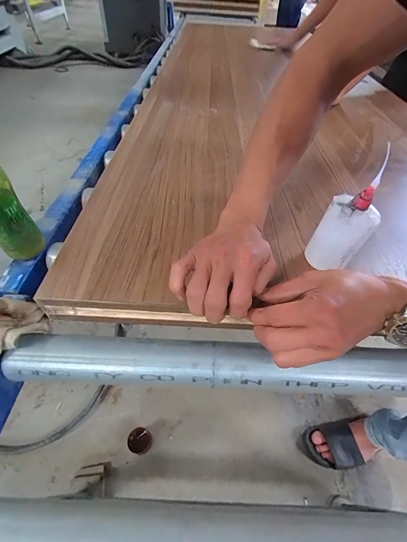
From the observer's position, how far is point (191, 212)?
411mm

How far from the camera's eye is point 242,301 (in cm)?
25.6

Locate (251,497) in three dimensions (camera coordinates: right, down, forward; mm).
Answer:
(128, 610, 691)

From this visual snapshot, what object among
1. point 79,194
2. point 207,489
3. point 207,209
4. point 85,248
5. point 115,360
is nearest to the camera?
point 115,360

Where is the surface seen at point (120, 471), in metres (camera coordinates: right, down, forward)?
(-0.223, 0.536, 0.686)

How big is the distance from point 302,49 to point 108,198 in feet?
1.101

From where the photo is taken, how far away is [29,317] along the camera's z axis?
0.347 m

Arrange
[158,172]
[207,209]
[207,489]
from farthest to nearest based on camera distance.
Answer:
[207,489] → [158,172] → [207,209]

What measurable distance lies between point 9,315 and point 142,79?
1.112m

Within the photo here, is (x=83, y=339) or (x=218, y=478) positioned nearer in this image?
(x=83, y=339)

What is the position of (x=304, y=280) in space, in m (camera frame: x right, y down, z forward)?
(0.106, 0.010, 0.272)

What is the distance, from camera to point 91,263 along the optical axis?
33.0 cm

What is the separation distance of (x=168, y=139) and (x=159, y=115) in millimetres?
154

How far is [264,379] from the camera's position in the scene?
310 mm

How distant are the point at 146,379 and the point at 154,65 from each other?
1422mm

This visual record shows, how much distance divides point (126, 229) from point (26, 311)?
175 millimetres

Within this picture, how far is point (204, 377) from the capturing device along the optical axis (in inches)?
12.15

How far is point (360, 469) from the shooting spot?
75.0cm

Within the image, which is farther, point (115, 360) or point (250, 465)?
point (250, 465)

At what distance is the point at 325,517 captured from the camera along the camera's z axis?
0.233 metres

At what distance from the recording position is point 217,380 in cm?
31.0

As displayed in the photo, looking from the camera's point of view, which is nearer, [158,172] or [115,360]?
[115,360]

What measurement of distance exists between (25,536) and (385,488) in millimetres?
932
